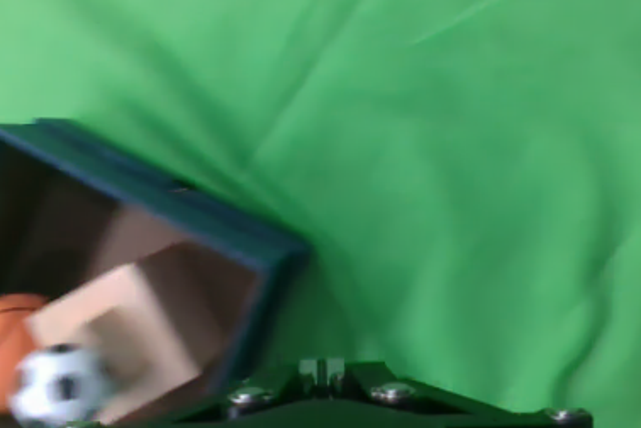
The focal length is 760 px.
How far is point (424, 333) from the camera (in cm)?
39.9
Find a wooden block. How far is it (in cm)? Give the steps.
Position in the image: (136, 315)
Edge pixels: (100, 277), (165, 395)
Apparent size = √((165 - 100)² + (395 - 277)²) = 135 px
Actual size ≈ 6.2 cm
Depth = focal length × actual size / apparent size = 760 × 6.2 / 135 = 34.9 cm
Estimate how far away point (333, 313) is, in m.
0.41
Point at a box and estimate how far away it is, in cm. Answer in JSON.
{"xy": [72, 209], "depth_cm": 42.0}
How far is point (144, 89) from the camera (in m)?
0.41
